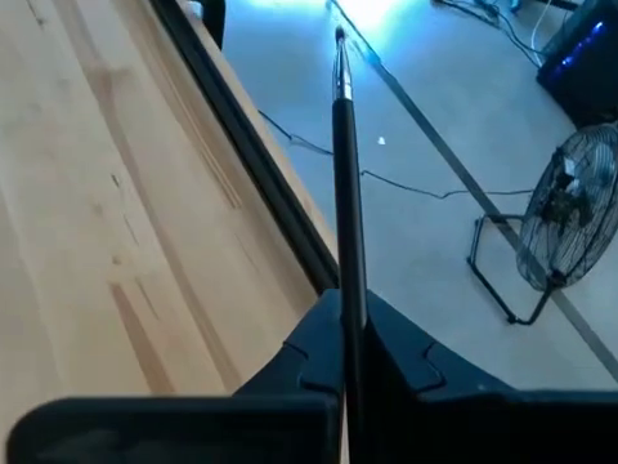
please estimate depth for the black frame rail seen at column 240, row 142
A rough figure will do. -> 39 cm
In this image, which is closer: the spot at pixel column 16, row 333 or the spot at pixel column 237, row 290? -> The spot at pixel column 16, row 333
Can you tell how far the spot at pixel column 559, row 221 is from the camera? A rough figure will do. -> 131 cm
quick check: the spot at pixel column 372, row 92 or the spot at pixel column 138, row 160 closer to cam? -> The spot at pixel column 138, row 160
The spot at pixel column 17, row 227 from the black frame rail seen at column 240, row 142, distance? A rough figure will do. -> 19 cm
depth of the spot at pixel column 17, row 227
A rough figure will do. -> 30 cm
